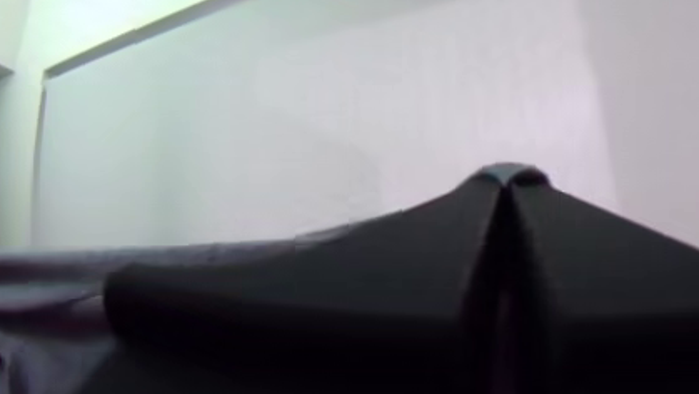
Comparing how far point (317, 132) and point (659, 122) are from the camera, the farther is point (317, 132).
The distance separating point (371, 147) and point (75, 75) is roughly 82.0 centimeters.
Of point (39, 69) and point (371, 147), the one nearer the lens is point (371, 147).
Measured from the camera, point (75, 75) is 123.4 centimeters away.
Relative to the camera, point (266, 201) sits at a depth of 90.9 centimeters.
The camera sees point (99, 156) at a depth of 114.5 centimeters.
